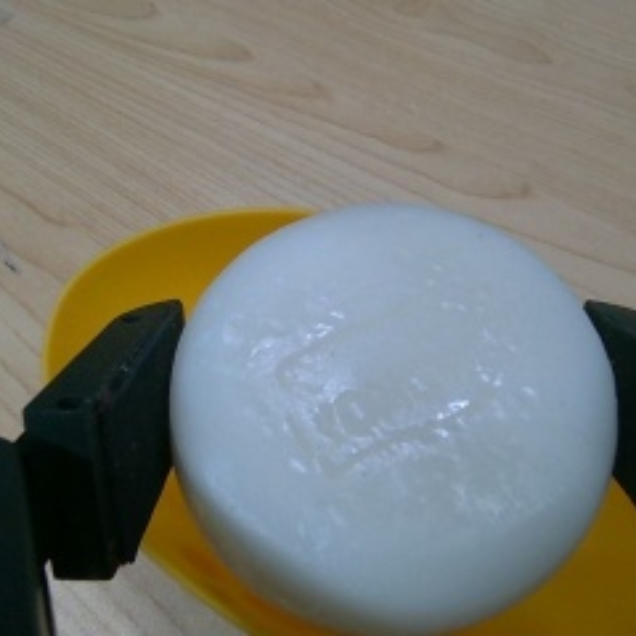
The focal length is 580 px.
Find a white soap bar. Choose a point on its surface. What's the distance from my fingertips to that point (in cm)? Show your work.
Where the fingertips would meet: pixel (378, 351), depth ≈ 11.2 cm
White soap bar: pixel (393, 393), depth ≈ 7.4 cm
Ahead = object depth - fingertip depth = 7.4 - 11.2 = -3.8 cm
Right of the fingertips ≈ -0.1 cm
Down from the fingertips ≈ 0.3 cm
Total distance = √(ahead² + right² + down²) = √((-3.8)² + (-0.1)² + 0.3²) = 3.8 cm
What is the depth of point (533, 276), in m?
0.084
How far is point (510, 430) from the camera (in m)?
0.072
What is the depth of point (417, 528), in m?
0.067
